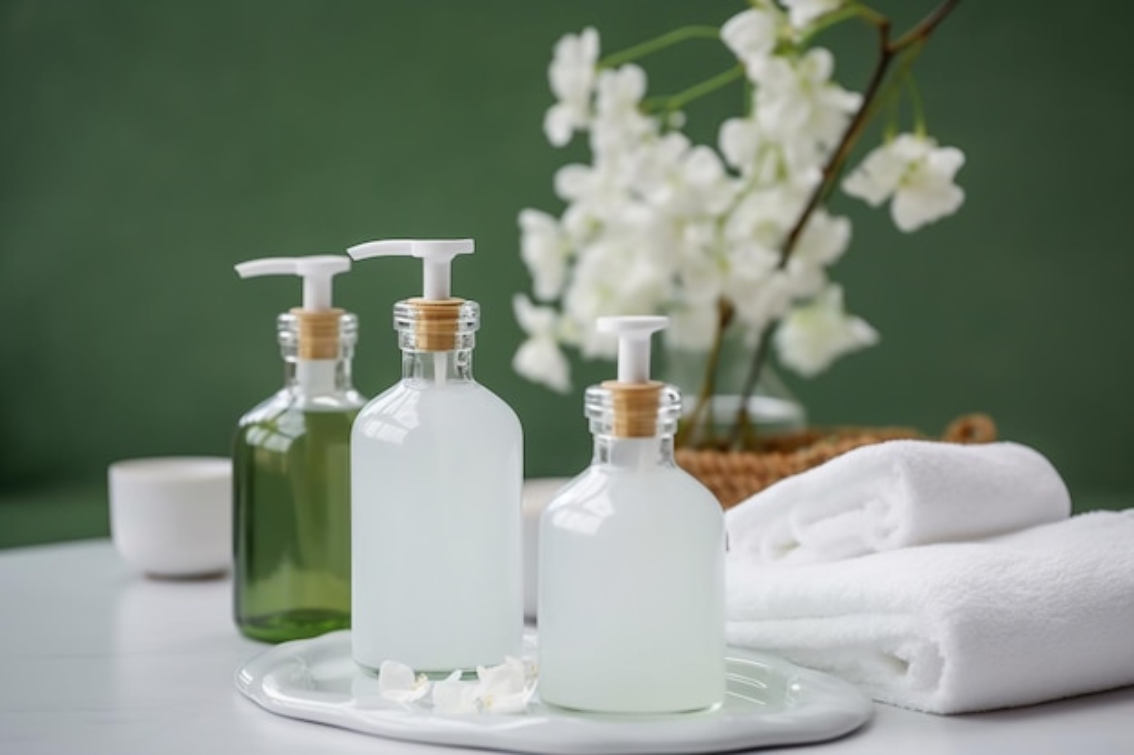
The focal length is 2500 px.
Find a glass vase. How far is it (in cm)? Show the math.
Position in the image: (725, 397)
Endpoints: (662, 368), (803, 428)
Size in the image = √((803 - 662)² + (428 - 368)²) = 153 px
Real size ≈ 8.9 cm
Distance = focal length × real size / size in the image = 2500 × 8.9 / 153 = 145.4 cm
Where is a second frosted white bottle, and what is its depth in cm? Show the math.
Position in the image: (435, 493)
Endpoints: (432, 243), (439, 670)
Size in the image = √((439 - 432)² + (670 - 243)²) = 427 px
Real size ≈ 18.4 cm
Distance = focal length × real size / size in the image = 2500 × 18.4 / 427 = 107.7 cm
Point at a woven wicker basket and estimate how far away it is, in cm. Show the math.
Position in the image: (805, 455)
Endpoints: (685, 469), (993, 422)
Size in the image = √((993 - 685)² + (469 - 422)²) = 312 px
Real size ≈ 16.9 cm
Distance = focal length × real size / size in the image = 2500 × 16.9 / 312 = 135.4 cm
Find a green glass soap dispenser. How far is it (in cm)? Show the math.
Position in the image: (297, 469)
Endpoints: (283, 640), (316, 256)
Size in the image = √((316 - 283)² + (640 - 256)²) = 385 px
Real size ≈ 18.8 cm
Distance = focal length × real size / size in the image = 2500 × 18.8 / 385 = 122.1 cm
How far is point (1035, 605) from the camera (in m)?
1.063
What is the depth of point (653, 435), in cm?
101.7
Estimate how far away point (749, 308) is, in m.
1.422
